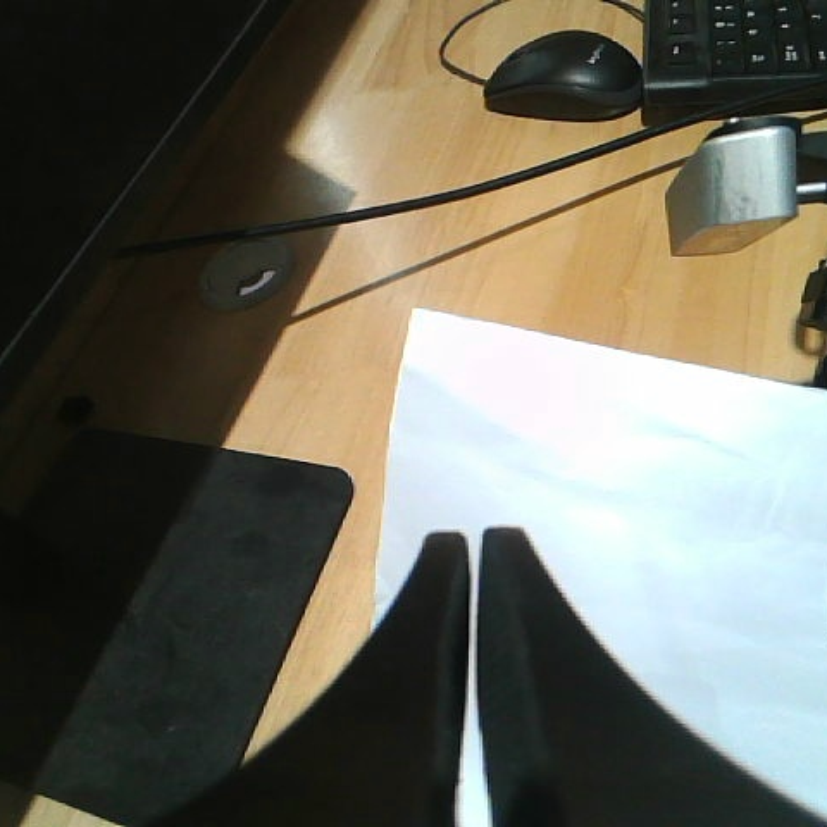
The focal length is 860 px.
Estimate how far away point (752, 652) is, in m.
0.27
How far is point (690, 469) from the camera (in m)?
0.27
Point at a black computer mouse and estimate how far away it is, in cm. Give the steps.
Position in the image: (567, 76)
Edges: (491, 74), (640, 74)
Span in pixels = 640 - 491 = 149 px
Actual span ≈ 9.8 cm
Distance = focal length * actual span / span in pixels = 860 * 9.8 / 149 = 56.6 cm
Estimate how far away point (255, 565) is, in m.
0.41
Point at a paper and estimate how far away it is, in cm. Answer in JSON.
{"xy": [671, 486], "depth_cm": 27.3}
